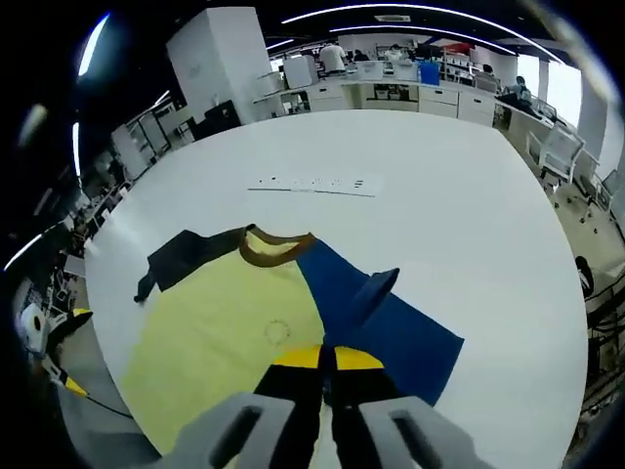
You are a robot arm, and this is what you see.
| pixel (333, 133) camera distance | 55.9 centimeters |
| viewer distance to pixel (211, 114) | 191.6 centimeters |
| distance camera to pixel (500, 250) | 22.3 centimeters |
